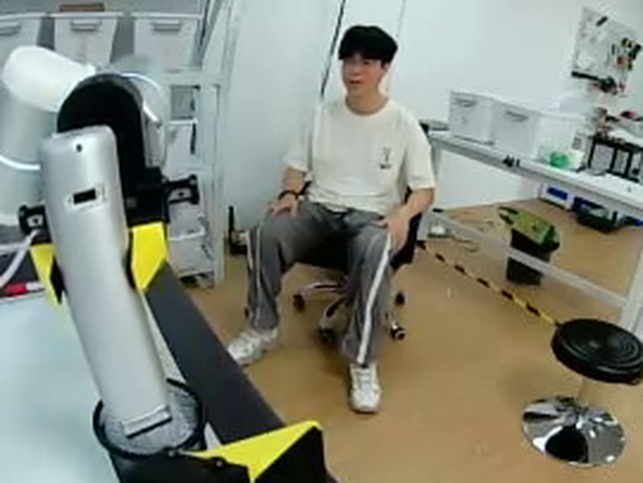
Q: depth of the point at 267,327
A: 6.3ft
Q: depth of the point at 558,146
A: 6.9ft
Q: closer one? the point at 108,472 / the point at 551,324
A: The point at 108,472
Q: What's the camera depth reading for the point at 160,310?
A: 2.2ft
